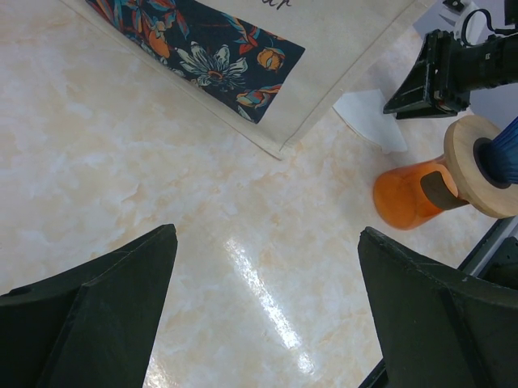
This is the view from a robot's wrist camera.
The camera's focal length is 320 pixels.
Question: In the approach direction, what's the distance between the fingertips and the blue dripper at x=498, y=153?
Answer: 16.3 centimeters

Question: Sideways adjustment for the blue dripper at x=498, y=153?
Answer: 24.3 centimeters right

